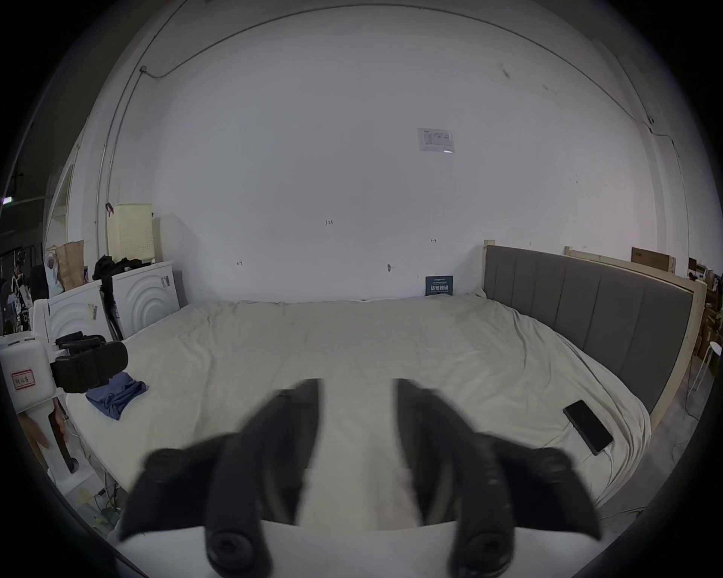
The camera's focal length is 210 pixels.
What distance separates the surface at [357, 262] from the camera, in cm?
The surface at [357, 262] is at a depth of 123.7 centimetres.
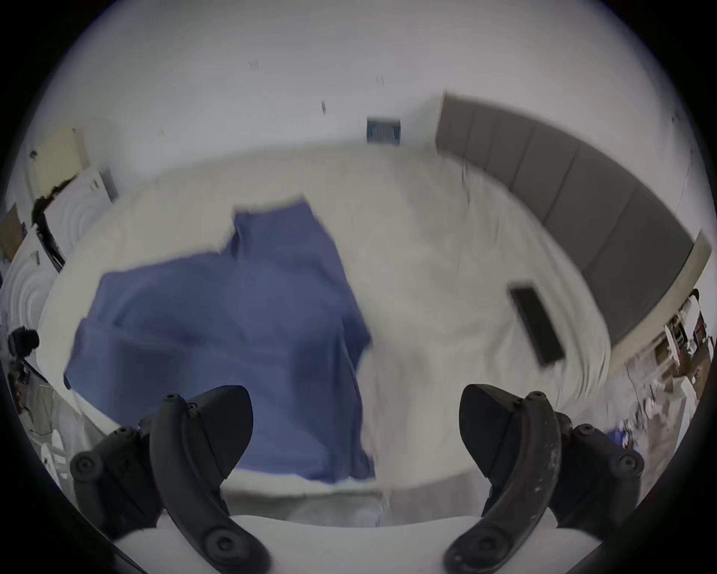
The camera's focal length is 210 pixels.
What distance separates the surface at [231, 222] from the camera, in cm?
The surface at [231, 222] is at a depth of 40.2 centimetres.
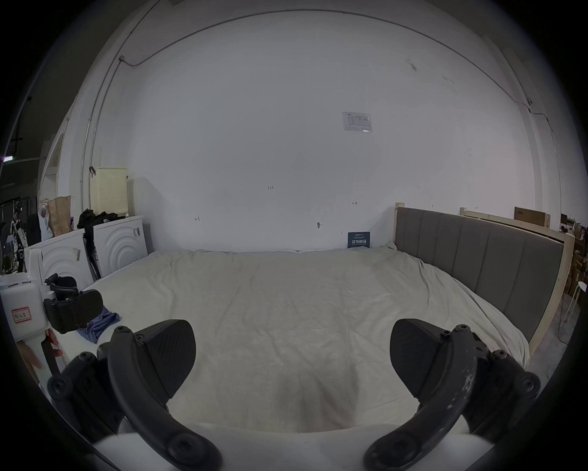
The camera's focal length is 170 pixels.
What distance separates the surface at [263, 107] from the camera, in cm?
The surface at [263, 107] is at a depth of 107.7 centimetres.
